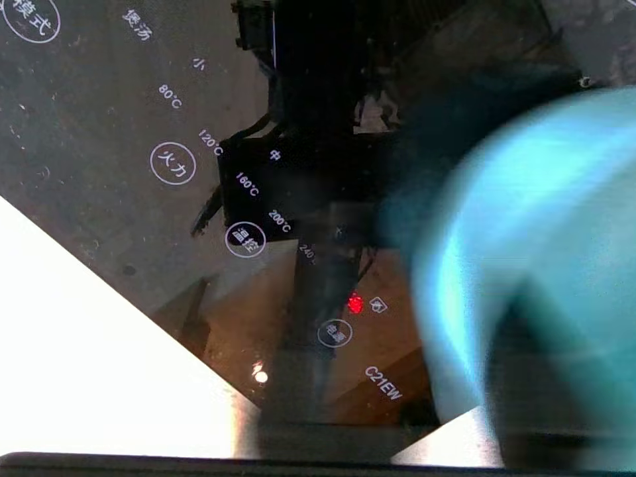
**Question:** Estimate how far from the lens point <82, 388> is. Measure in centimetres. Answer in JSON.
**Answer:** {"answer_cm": 15.5}

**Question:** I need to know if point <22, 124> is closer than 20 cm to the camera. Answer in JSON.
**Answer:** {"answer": true}

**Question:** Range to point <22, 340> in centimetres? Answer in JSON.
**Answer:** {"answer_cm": 14.6}

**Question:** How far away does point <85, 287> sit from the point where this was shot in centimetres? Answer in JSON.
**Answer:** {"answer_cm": 13.8}

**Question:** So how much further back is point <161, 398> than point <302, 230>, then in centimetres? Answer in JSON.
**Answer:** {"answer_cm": 3.8}

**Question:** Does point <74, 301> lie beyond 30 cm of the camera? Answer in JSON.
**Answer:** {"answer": false}

